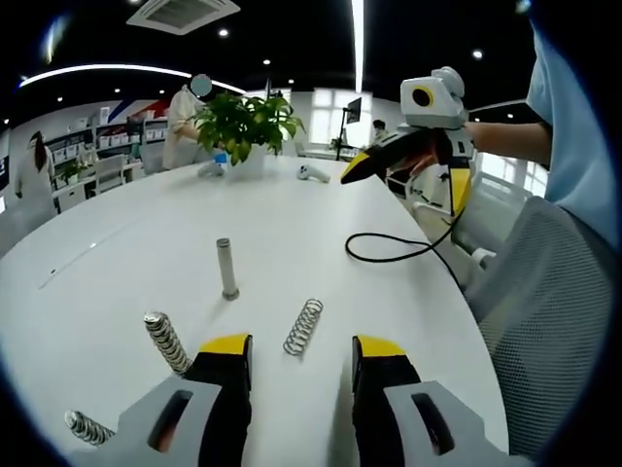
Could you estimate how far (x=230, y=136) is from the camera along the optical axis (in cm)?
55.4

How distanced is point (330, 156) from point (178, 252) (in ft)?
10.472

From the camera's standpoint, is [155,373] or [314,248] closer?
[155,373]

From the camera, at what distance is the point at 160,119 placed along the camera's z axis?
11.508 feet

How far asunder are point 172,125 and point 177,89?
515.1cm

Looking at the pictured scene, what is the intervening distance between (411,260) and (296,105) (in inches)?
226.63

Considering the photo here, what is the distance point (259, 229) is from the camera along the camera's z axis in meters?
0.319

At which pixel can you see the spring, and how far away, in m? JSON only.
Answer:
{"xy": [302, 326], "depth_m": 0.150}

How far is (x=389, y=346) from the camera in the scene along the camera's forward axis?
3.44 inches

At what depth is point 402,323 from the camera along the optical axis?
164 mm

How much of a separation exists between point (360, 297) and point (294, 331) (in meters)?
0.082

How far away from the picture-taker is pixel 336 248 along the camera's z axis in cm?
28.4

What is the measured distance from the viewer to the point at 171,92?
3636mm

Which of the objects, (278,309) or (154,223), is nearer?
(278,309)

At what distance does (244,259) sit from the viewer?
241 mm

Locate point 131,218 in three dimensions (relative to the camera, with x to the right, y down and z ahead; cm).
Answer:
(-38.1, -5.2, 32.8)

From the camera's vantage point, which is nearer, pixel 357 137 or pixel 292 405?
pixel 292 405

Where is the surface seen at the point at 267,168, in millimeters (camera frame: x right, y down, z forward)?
(-186, -357, 948)
